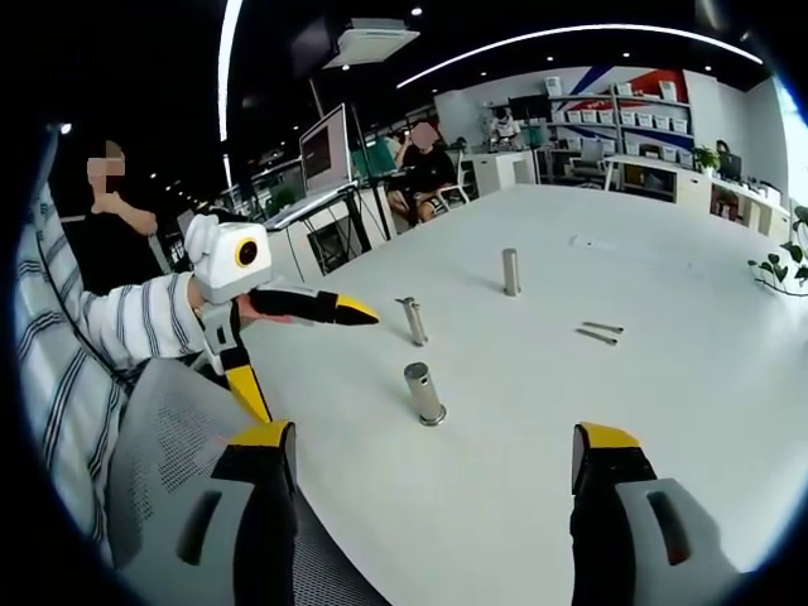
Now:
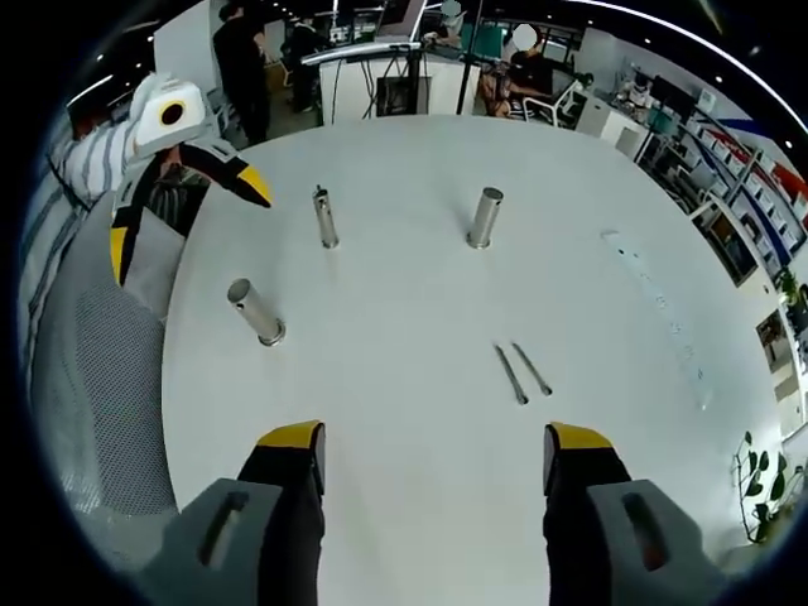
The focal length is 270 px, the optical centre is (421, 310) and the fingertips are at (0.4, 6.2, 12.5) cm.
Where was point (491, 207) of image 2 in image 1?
[513, 260]
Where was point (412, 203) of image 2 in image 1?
[451, 292]
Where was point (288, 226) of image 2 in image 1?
[372, 347]
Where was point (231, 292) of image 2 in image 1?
[414, 369]
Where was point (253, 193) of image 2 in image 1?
[359, 315]
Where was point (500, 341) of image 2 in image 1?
[577, 326]
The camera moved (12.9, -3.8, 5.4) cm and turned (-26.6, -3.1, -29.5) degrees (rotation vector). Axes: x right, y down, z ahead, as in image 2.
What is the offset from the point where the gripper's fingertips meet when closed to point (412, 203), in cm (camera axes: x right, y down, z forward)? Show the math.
Same point in image 1: (451, 292)
Lens distortion: small
Corrected for the turn = (451, 292) rotated by (26.6, 3.1, 29.5) degrees = (511, 183)
Parallax in x = 511 - 412 = 99 px
Pixels from centre = 511 - 421 = 90 px
Depth = (focal length * move right - pixels from centre * move ahead) / parallax = (270 * 12.9 - 90 * 5.4) / 99 = (3483 - 486) / 99 = 2997 / 99 = 30.3 cm
Right of the camera ~ -1.1 cm
Down from the camera ~ -12.6 cm
From the fingertips = (right, down, depth) - fingertips = (-1.1, -12.6, 30.3) - (0.4, 6.2, 12.5) = (-1.5, -18.8, 17.8) cm
Would the fingertips close on that exact spot? no
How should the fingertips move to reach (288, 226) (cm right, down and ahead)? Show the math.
Same point in image 1: (372, 347)
Lens distortion: too large to triangulate
Depth ~ 27.0 cm
Right of the camera ~ -15.1 cm
Down from the camera ~ -9.5 cm
From the fingertips = (right, down, depth) - fingertips = (-15.1, -9.5, 27.0) - (0.4, 6.2, 12.5) = (-15.5, -15.7, 14.5) cm
Would the fingertips close on that exact spot? no
